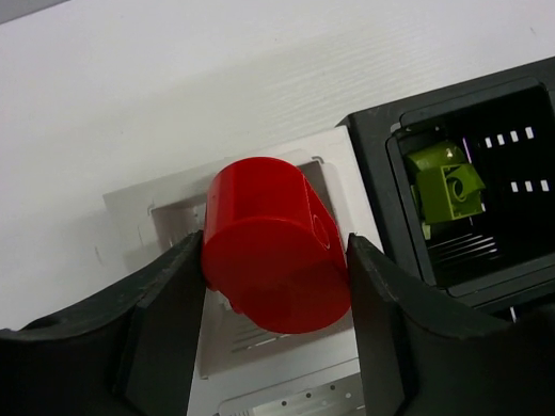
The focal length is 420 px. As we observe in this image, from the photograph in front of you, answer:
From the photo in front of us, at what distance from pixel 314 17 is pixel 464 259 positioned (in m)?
0.205

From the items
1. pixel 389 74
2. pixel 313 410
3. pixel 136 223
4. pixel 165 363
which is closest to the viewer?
pixel 165 363

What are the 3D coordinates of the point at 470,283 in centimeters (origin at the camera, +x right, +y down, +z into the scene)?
(8.6, 3.4, 18.4)

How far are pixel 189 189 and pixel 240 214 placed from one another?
0.192 ft

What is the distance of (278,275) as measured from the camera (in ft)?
0.440

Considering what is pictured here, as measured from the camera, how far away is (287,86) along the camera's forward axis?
0.307 meters

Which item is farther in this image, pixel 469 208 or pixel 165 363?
pixel 469 208

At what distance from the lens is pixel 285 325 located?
14.9cm

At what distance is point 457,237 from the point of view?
28.2 cm

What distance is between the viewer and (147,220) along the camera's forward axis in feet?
0.579

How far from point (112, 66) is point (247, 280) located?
0.234 m

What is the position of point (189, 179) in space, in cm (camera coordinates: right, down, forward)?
(-3.7, -1.2, 17.7)

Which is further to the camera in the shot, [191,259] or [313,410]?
[313,410]

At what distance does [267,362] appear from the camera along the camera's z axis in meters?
0.179

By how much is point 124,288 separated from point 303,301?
0.064 m

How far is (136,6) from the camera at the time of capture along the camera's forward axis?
30.1 cm

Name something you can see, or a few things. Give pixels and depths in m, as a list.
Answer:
- red rounded lego (266, 223): 0.122 m
- black bin (369, 175): 0.182 m

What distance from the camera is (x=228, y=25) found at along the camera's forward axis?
11.97 inches
